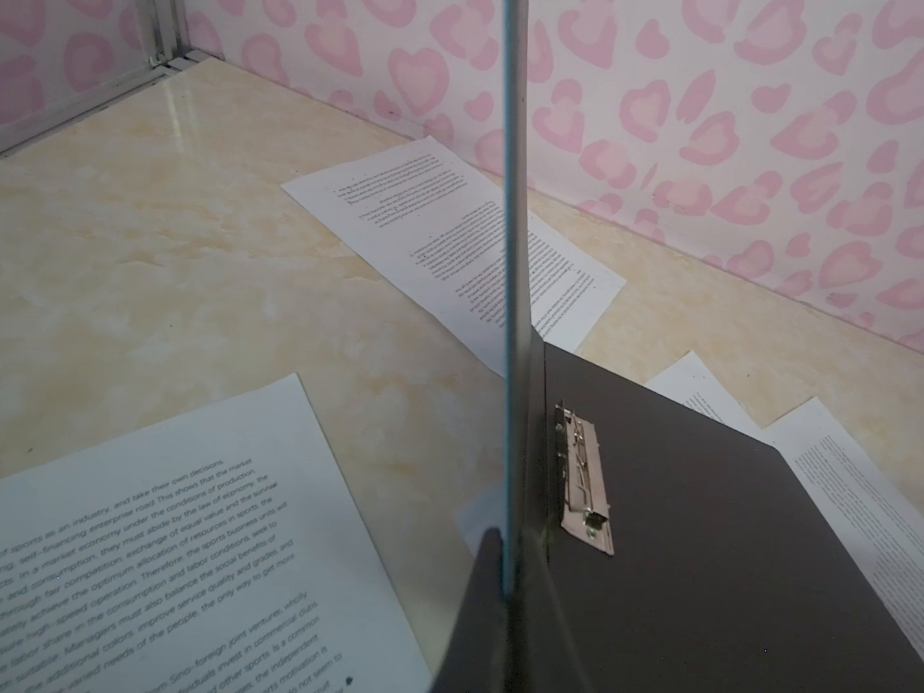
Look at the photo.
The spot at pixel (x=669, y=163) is 8.0 cm above the table.
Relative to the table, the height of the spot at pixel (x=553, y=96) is 9.5 cm.
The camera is 27.0 cm above the table.
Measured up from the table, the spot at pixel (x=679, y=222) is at 1.9 cm.
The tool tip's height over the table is 17.3 cm.
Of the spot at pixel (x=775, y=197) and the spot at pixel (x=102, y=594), the spot at pixel (x=102, y=594) is lower.
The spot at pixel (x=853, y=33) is 25.6 cm above the table.
